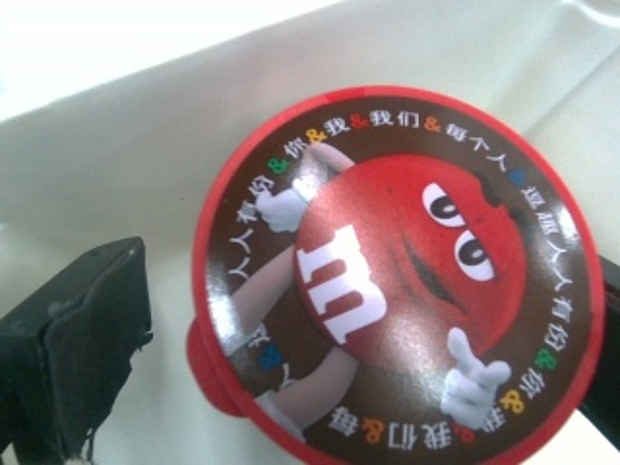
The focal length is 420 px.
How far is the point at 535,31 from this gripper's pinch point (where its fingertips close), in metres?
0.083

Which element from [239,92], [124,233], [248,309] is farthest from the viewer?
[124,233]

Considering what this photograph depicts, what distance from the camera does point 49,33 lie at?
0.161m

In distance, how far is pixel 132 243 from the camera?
0.089 meters

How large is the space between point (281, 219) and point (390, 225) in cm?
1.6

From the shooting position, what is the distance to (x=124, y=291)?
0.077 metres

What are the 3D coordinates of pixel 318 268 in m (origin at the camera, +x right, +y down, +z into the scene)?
(0.001, 0.005, 0.062)

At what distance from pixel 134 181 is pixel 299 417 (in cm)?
6.1

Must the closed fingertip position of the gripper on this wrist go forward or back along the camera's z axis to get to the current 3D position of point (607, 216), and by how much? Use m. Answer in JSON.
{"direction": "forward", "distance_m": 0.028}

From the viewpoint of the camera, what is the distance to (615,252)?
0.471ft

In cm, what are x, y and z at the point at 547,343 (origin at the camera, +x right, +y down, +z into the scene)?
(3.4, 1.6, 6.1)

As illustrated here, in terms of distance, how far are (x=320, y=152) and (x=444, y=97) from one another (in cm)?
2.6

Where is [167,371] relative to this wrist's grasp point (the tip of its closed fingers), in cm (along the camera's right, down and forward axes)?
(-4.8, 3.3, 1.2)

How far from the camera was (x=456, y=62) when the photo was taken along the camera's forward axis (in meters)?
0.111

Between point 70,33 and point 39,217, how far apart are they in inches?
4.56

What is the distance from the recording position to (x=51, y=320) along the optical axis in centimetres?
5.9

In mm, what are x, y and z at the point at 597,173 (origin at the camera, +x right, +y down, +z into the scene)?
(92, -19, 138)

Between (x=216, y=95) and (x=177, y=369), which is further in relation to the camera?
(x=177, y=369)

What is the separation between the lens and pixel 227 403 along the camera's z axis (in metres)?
0.061

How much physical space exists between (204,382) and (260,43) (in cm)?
5.7

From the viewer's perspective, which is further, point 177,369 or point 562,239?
point 177,369

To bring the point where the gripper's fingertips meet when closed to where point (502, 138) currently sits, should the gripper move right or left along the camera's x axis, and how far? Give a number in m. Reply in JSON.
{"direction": "right", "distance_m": 0.028}

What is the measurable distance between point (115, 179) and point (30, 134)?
0.070 ft

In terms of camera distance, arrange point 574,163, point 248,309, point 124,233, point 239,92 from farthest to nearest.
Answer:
point 574,163 → point 124,233 → point 239,92 → point 248,309

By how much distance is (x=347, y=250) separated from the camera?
6.3cm

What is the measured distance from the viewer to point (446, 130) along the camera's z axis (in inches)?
2.82

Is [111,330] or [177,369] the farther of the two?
[177,369]
